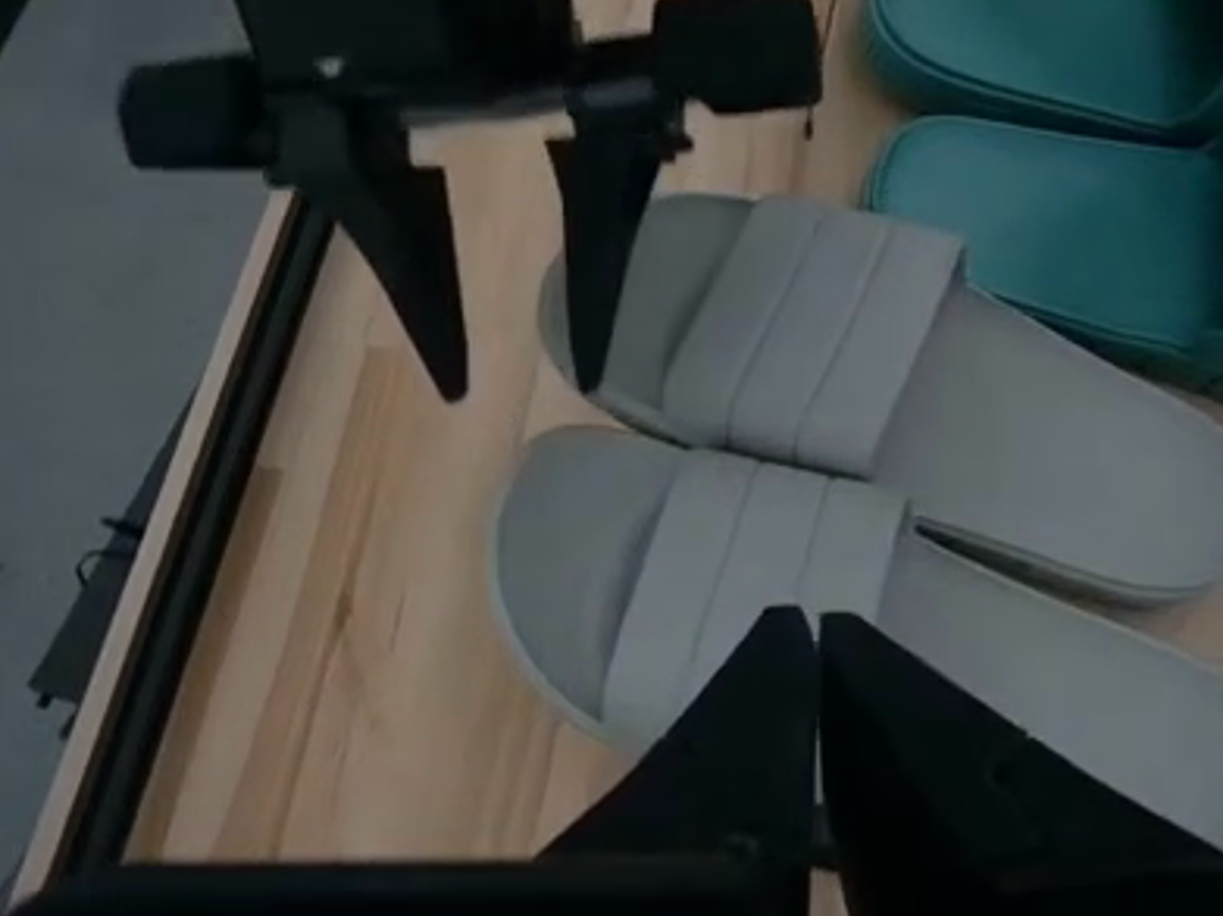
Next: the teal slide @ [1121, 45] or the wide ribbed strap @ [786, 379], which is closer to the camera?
the wide ribbed strap
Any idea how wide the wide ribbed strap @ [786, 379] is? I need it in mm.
approximately 72 mm
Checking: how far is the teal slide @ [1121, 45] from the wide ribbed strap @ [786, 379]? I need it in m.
approximately 0.230 m
